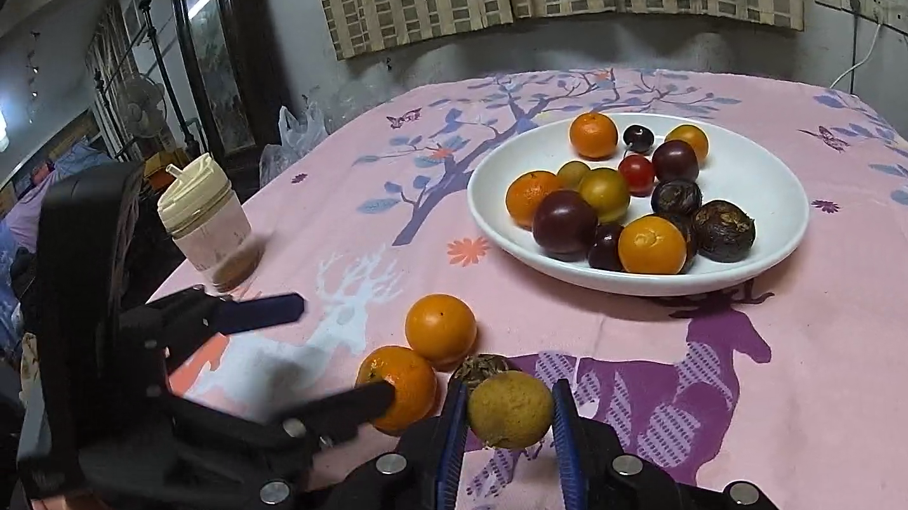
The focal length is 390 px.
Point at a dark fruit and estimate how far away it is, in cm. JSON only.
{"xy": [724, 231], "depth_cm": 20.9}
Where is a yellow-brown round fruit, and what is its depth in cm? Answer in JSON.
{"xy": [509, 405], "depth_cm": 10.7}
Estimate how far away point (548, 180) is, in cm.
26.0
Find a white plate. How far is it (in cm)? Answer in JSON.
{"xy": [742, 174], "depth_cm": 28.2}
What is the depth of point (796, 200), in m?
0.218
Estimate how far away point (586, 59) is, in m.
0.963
